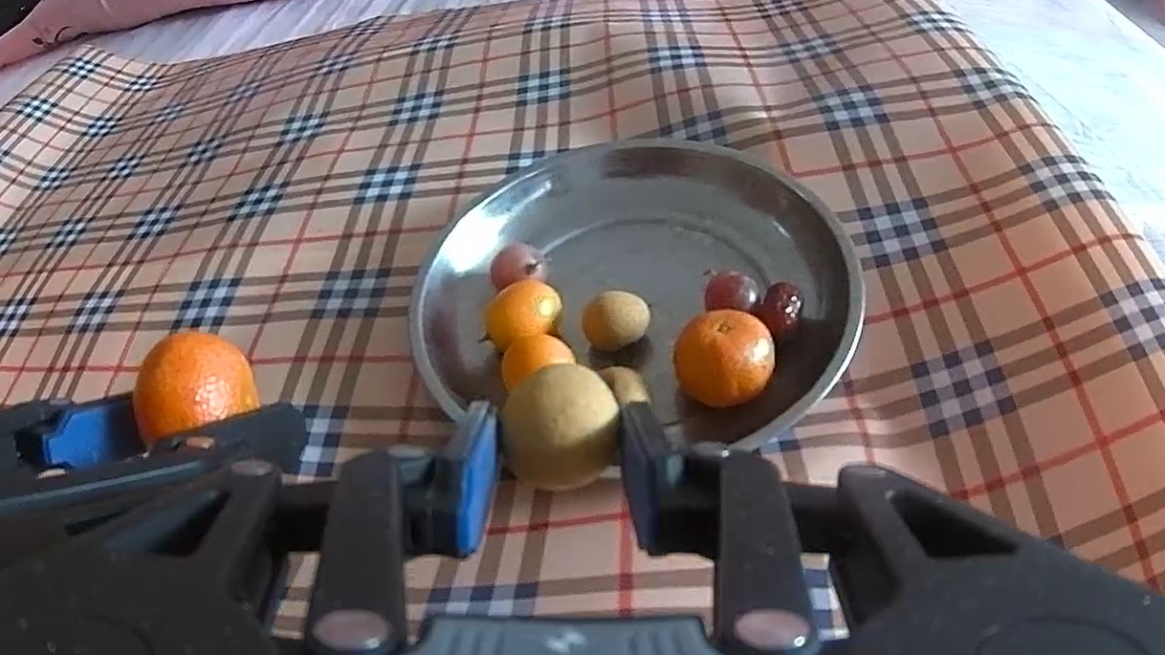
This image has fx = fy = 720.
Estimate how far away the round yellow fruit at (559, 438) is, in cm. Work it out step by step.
Real span ~ 2.5 cm
Edge pixels: (559, 364), (559, 490)
Apparent span = 490 - 364 = 126 px
Distance from the camera = focal length * real span / apparent span = 720 * 2.5 / 126 = 14.3 cm
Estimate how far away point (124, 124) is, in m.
0.649
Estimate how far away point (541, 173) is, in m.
0.401
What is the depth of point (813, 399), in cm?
26.4
